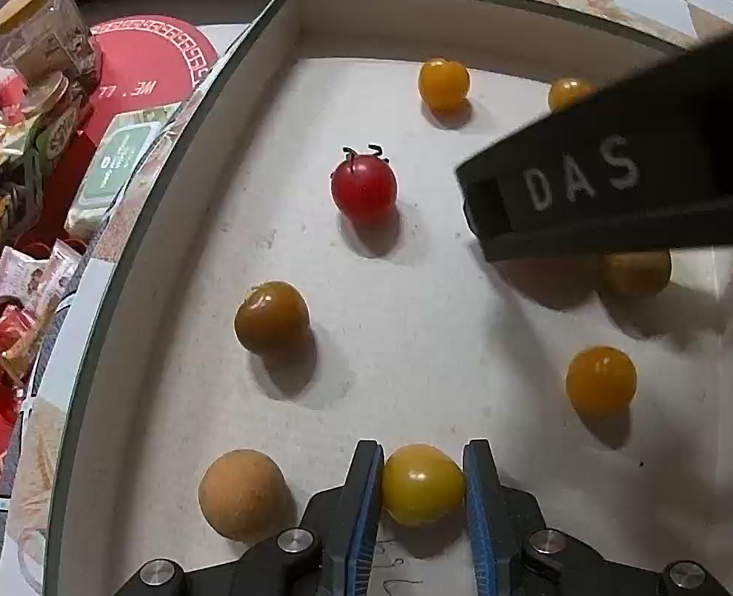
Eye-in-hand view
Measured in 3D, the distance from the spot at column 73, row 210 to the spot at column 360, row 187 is 13.7 inches.
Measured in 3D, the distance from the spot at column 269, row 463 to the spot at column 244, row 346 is 1.4 inches.
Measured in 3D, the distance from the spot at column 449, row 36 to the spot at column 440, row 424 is 6.9 inches.
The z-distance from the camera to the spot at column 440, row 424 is 5.1 inches.
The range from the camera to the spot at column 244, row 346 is 5.1 inches.
